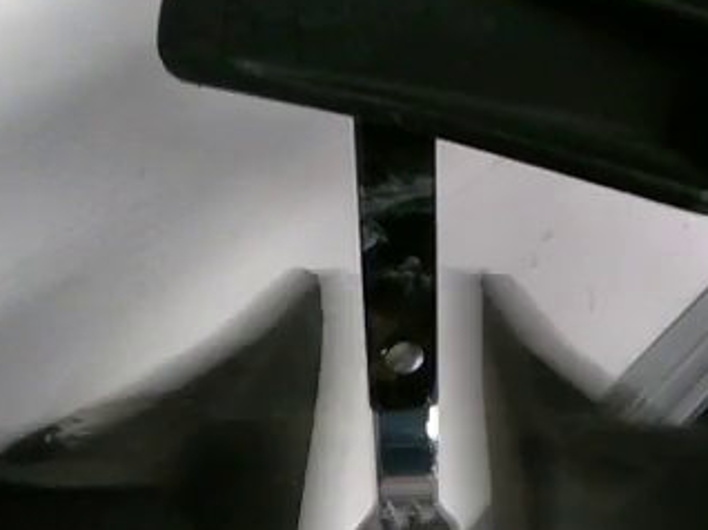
1. dist point (201, 174) to point (92, 477)?
A) 25.7cm
B) 15.1cm
A
2. What's the as-the-crow-flies distance from point (490, 163) to point (693, 268)?
A) 41.4cm
B) 191.8cm
C) 19.2cm
D) 89.1cm
C
3. Point (693, 268) closer than point (139, 43)?
A) Yes
B) No
B
4. Let me know whether point (490, 163) is farther from the camera than 30cm.
A) No
B) Yes
B
5. Taking 70cm as the threshold, is point (201, 174) beyond it from the camera?
A) No
B) Yes
A
